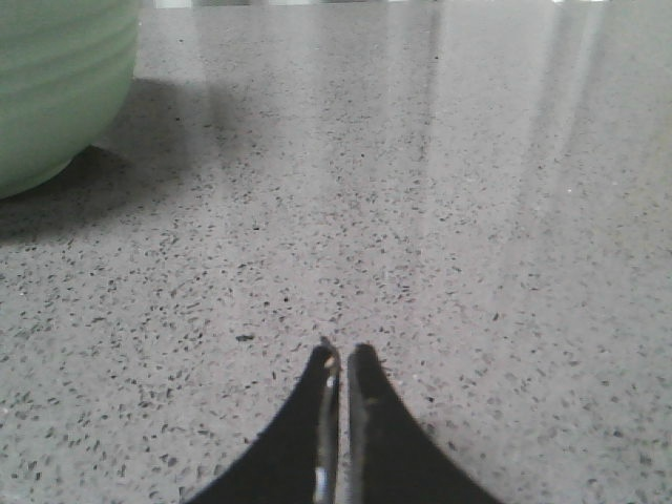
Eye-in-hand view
* **the surface at (163, 390) minus the surface at (423, 484) depth:** 94 millimeters
* **Euclidean the surface at (594, 360)–the surface at (470, 160):** 138 millimeters
* **spatial distance the surface at (435, 210) to the surface at (483, 432):** 114 millimeters
* **camera-to-surface at (470, 160) distance:** 277 millimeters
* **distance from the surface at (163, 390) to the surface at (423, 484):** 116 millimeters
